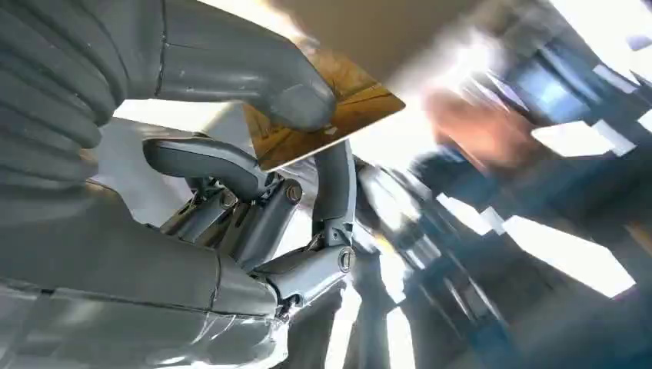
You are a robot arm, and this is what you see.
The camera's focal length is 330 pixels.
How far off is the spot at pixel (403, 18) from whoever took this picture? Give it in centimeters. Answer in JSON.
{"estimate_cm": 38.5}
Please tell me the depth of the spot at pixel (372, 68) as seen from the camera. Give it in centimeters. Answer in JSON.
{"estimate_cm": 39.0}
What's the camera's distance to the spot at pixel (357, 51)? Give it in centimeters. Answer in JSON.
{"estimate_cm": 39.7}
Could you work out the distance between the spot at pixel (372, 68) and the spot at pixel (357, 51)? Give it in centimeters. Answer in JSON.
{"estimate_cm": 3.0}
